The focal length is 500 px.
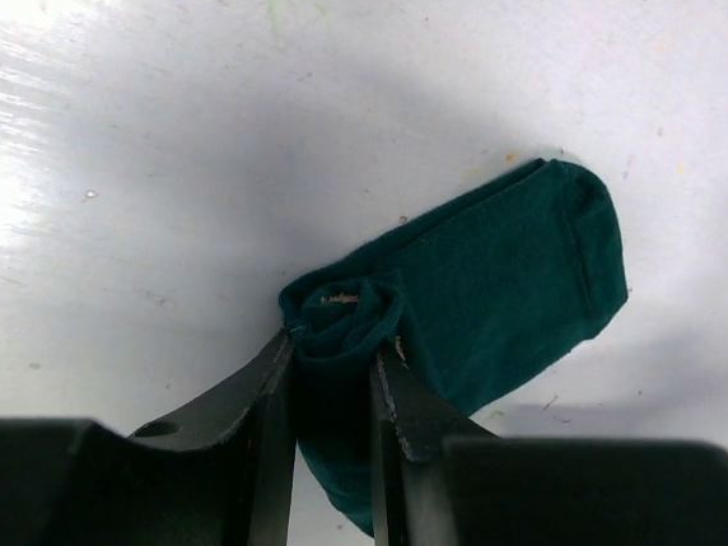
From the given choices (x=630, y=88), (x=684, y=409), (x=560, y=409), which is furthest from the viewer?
(x=684, y=409)

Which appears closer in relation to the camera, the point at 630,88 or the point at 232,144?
the point at 232,144

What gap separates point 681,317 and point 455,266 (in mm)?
150

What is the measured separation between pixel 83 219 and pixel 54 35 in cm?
4.1

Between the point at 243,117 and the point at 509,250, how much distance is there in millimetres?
98

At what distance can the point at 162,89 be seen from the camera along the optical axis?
0.119 m

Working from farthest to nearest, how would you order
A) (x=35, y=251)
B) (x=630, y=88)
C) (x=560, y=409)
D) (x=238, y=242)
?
(x=560, y=409), (x=630, y=88), (x=238, y=242), (x=35, y=251)

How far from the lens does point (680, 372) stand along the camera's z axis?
0.865ft

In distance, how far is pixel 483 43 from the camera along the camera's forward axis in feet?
0.490

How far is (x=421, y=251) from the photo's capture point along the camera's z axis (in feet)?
0.528

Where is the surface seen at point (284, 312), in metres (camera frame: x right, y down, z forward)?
(-0.024, 0.012, 0.150)

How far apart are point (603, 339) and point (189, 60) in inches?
7.94

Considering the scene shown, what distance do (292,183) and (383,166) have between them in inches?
1.13

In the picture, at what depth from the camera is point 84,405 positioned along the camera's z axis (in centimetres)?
13.8

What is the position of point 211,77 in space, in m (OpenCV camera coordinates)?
(-0.038, -0.048, 0.123)

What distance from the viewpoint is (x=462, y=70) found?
0.150 m

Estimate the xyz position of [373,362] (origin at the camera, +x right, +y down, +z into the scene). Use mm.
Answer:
(2, 22, 125)

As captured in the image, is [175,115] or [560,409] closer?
[175,115]

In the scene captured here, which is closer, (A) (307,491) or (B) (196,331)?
(B) (196,331)

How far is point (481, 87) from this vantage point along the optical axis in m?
0.154

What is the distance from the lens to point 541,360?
0.195 metres

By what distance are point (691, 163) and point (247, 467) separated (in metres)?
0.216

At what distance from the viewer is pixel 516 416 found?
0.219 m
